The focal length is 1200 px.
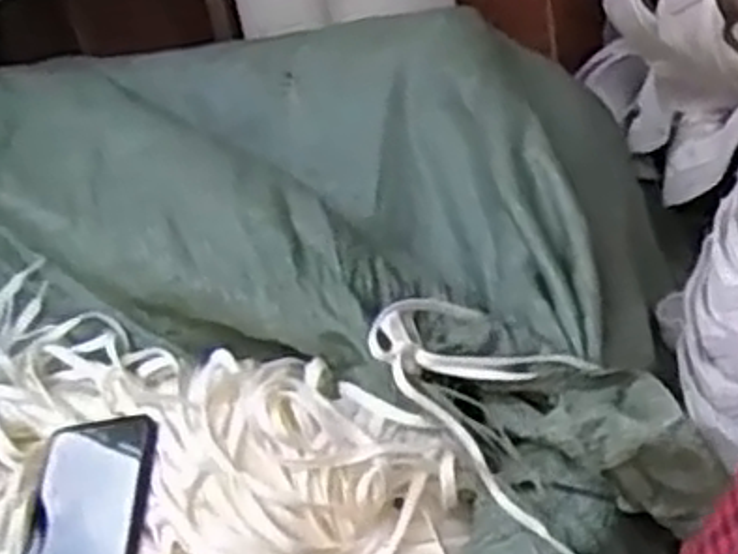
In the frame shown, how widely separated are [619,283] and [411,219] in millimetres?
171

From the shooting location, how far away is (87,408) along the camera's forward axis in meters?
0.800

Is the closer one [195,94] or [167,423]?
[167,423]

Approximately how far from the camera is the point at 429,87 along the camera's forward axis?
869 millimetres

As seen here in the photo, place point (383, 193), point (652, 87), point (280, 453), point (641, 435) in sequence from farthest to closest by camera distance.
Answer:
point (652, 87) > point (383, 193) > point (280, 453) > point (641, 435)

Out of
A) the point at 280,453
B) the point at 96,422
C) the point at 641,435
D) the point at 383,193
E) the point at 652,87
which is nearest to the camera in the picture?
the point at 641,435

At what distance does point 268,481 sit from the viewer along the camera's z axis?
2.245 ft

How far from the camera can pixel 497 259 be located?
0.833m

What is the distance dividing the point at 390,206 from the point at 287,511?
0.882 ft

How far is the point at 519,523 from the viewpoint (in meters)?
0.631

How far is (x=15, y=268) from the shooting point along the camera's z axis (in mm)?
894

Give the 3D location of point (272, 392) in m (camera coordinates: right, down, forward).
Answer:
(-0.054, 0.066, 0.699)

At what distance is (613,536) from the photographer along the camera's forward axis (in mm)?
630

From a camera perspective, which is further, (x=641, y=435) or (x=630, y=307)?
(x=630, y=307)

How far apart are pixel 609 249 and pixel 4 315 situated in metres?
0.436

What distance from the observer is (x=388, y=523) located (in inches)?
26.99

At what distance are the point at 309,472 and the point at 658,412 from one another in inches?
8.15

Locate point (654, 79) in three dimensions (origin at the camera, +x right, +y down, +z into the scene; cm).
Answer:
(23.1, -16.0, 95.1)

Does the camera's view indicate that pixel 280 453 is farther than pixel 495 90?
No

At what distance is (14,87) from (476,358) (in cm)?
46.9

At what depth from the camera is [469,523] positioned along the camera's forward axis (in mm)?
692

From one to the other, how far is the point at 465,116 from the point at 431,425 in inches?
9.81

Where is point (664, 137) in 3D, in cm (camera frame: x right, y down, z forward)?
(24.0, -11.4, 95.7)
